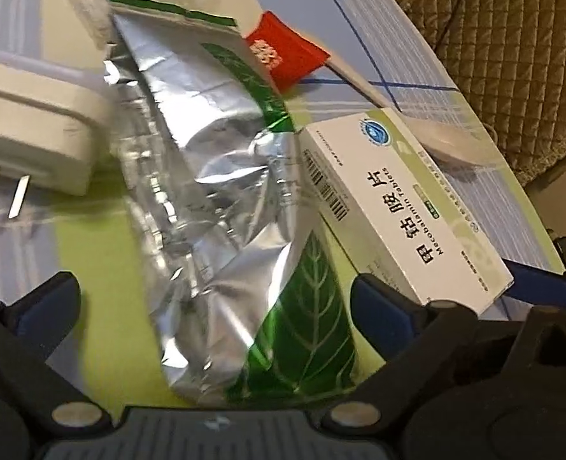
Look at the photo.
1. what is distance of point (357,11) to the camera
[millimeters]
approximately 351 mm
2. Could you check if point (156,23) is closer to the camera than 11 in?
yes
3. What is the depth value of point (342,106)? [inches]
approximately 11.1 in
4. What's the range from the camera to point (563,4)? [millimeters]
approximately 587 mm
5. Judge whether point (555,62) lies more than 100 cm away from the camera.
no
